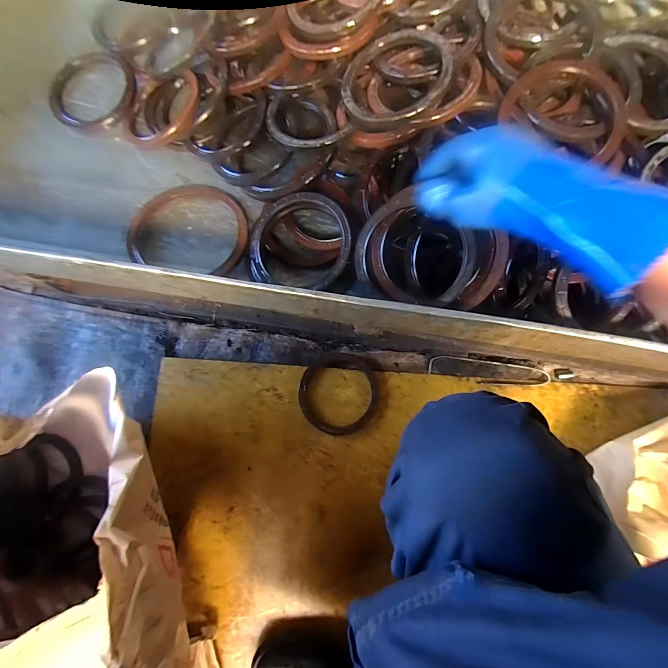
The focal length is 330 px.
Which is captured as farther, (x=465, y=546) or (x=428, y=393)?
(x=428, y=393)

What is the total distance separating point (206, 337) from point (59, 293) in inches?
11.47

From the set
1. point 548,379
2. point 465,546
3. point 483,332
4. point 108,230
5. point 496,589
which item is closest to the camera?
point 496,589

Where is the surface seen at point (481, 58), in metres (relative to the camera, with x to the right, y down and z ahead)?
(0.211, -0.393, 0.476)

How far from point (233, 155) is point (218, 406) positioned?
1.417 feet

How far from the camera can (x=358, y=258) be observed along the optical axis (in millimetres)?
468

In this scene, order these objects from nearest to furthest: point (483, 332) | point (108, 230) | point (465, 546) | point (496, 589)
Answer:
point (496, 589)
point (465, 546)
point (483, 332)
point (108, 230)

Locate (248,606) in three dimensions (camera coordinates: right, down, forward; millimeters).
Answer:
(-144, 455, 557)

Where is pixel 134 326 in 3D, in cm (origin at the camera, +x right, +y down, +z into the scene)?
(-38.6, -1.5, 64.6)

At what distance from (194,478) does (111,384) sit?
0.261 m

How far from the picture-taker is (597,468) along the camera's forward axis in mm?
550

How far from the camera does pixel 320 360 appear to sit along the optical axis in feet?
2.073

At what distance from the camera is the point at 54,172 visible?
0.566m

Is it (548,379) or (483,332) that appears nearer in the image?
(483,332)

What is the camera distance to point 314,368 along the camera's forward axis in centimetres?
62.7

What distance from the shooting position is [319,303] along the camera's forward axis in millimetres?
461

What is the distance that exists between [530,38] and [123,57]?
0.672 metres

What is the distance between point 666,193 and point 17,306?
93.3 centimetres

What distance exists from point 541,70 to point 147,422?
82.5 centimetres

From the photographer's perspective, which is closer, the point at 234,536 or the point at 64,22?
the point at 234,536

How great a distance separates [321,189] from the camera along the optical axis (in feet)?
1.801

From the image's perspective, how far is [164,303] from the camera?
0.627 m

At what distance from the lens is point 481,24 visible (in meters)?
0.478
